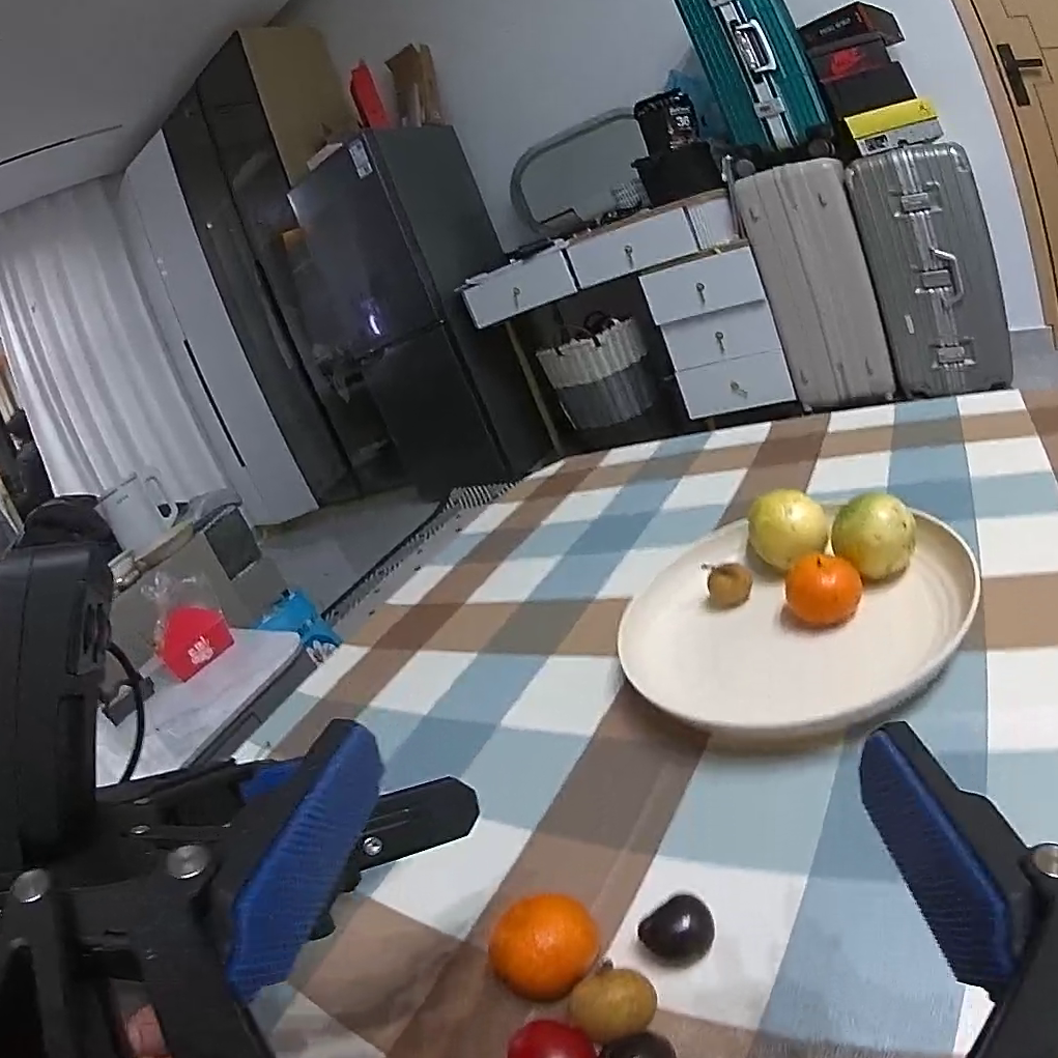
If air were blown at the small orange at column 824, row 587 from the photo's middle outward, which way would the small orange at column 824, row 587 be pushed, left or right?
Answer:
Right.
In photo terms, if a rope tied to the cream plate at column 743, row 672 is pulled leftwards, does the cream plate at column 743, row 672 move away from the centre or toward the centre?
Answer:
Toward the centre.
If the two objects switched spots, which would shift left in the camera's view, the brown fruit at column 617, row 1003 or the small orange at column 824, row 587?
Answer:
The small orange.
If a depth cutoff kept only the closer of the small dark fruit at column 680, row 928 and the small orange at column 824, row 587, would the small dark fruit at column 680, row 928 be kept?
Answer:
Yes.
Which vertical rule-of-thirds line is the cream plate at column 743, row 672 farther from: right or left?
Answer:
Left.
